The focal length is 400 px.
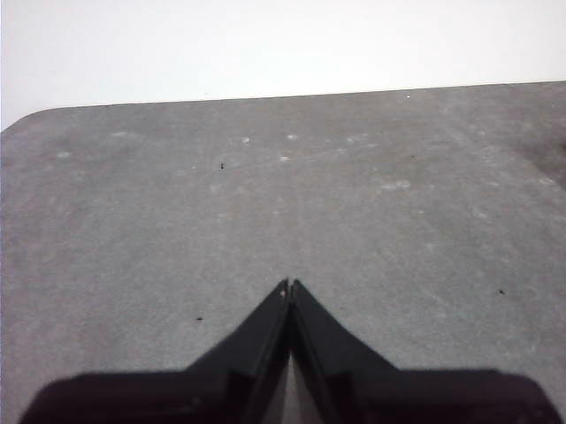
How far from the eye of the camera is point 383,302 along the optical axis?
0.29 metres

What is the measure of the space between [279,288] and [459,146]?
461 millimetres

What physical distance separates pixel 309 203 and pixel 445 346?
195 mm

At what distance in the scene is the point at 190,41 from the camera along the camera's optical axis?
66.0cm

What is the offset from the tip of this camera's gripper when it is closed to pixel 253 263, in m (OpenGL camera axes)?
(-0.030, -0.015, -0.197)

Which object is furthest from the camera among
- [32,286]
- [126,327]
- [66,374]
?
[32,286]

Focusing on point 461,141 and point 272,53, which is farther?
point 272,53

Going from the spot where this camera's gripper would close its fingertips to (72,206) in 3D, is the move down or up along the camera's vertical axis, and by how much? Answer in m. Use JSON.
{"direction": "up", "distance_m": 0.033}

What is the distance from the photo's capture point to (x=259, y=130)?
0.58m

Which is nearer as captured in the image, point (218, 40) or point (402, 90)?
point (218, 40)

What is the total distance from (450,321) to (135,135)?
0.49 m

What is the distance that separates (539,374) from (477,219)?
0.17 m

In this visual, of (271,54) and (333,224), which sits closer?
(333,224)

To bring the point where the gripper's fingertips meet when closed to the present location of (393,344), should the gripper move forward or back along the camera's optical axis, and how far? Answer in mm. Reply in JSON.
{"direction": "forward", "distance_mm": 125}

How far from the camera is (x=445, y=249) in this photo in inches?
13.33

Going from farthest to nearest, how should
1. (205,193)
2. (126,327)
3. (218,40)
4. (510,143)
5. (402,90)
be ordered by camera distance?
(402,90), (218,40), (510,143), (205,193), (126,327)

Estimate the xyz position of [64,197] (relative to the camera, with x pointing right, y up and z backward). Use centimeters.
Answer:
(-24.0, 1.6, -43.0)

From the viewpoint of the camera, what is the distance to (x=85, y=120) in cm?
64.1

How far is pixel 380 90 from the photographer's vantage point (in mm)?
733

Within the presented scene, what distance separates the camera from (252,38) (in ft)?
2.19

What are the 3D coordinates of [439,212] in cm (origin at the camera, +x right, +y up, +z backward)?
(14.4, 0.0, -38.7)

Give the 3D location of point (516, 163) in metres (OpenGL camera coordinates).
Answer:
(0.264, 0.057, -0.470)

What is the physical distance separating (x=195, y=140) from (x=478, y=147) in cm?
37.4

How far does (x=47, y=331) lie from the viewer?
10.78 inches

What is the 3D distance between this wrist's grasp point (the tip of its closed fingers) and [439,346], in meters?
0.17

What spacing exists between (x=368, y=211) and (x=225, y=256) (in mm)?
147

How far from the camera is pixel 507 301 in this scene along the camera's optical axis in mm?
286
